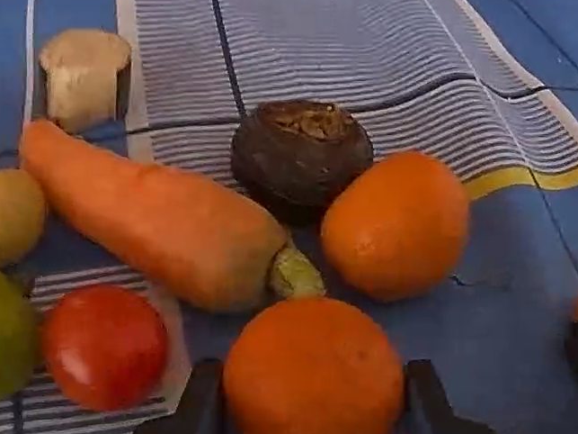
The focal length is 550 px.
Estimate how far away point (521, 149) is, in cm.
19.4
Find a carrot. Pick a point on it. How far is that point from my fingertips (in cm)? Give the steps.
Where the fingertips would meet: at (309, 373), depth ~ 13.1 cm
Carrot: at (155, 216), depth ~ 13.1 cm
Forward = object depth - fingertip depth = 13.1 - 13.1 = 0.0 cm
Right of the fingertips ~ -3.7 cm
Down from the fingertips ~ -3.8 cm
Straight-line distance = sqrt(forward**2 + right**2 + down**2) = sqrt(0.0**2 + (-3.7)**2 + (-3.8)**2) = 5.3 cm
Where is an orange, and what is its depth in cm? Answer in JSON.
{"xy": [314, 387], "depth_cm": 10.0}
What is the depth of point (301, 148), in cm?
15.6
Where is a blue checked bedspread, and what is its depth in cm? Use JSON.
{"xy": [496, 34], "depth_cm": 24.9}
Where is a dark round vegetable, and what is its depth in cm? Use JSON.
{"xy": [300, 158], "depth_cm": 15.5}
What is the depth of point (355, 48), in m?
0.217
